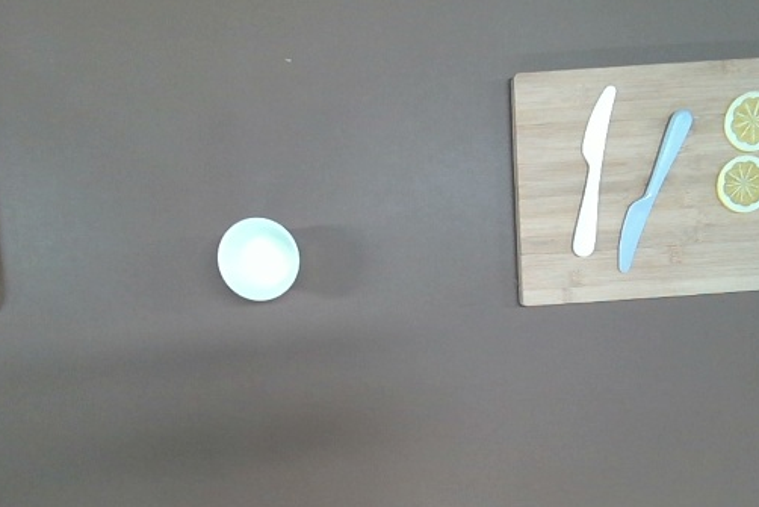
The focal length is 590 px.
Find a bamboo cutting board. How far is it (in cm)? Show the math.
Pixel: (699, 247)
Edge pixels: (668, 63), (682, 294)
Size in pixels = √((682 - 668)² + (294 - 63)²) = 231 px
Real size ≈ 24.0 cm
Depth = focal length · real size / size in pixels = 590 · 24.0 / 231 = 61.3 cm
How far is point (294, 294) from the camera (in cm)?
63.4
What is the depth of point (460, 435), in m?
0.66
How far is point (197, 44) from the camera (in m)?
0.59
